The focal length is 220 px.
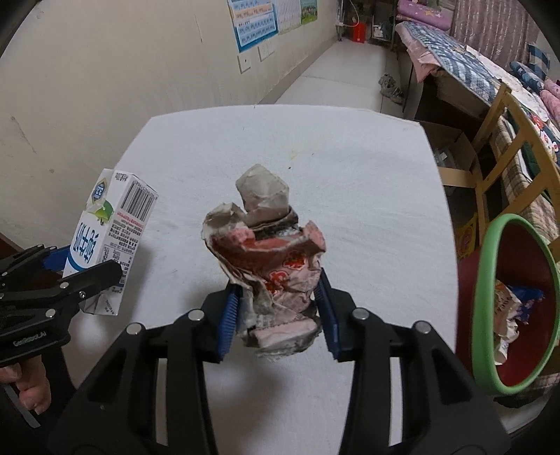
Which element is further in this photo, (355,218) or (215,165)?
(215,165)

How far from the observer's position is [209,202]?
247mm

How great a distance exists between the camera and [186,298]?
194 mm

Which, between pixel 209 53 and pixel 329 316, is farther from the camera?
pixel 209 53

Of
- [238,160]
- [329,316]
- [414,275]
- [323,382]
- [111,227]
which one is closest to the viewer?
[329,316]

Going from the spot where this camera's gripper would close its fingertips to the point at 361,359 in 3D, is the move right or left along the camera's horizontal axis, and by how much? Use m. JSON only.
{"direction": "right", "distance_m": 0.025}

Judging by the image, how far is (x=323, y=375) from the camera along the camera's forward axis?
0.15 m

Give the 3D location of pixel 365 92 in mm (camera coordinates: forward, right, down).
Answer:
(1113, 548, -801)

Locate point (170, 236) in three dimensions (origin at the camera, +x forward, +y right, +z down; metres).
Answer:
(0.231, -0.128, 0.019)

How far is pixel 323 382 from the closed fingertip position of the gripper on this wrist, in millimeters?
112

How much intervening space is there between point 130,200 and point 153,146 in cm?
25.7

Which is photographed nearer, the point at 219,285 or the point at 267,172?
the point at 267,172

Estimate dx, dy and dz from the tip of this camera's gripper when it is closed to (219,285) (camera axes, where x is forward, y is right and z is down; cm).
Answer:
(6.9, -5.8, 2.7)

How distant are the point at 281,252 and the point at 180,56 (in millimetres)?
716

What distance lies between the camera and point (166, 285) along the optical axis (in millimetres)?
202

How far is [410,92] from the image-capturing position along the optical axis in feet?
2.48

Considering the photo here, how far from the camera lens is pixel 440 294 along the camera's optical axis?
0.16 m

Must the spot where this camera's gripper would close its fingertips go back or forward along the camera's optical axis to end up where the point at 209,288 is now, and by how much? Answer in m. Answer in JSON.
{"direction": "forward", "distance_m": 0.068}

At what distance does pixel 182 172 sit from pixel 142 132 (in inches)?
8.13

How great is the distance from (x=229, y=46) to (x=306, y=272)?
90.8 cm

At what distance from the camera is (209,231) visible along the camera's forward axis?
0.10 metres

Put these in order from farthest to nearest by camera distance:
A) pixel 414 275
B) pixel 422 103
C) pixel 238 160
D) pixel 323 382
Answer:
pixel 422 103, pixel 238 160, pixel 414 275, pixel 323 382

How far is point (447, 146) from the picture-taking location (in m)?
0.61

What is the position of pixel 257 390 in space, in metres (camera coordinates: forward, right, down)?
(0.146, -0.019, 0.151)

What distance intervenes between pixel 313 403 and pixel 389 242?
17.2 centimetres

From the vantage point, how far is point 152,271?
0.21 meters

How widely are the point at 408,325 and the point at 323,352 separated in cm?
8.4
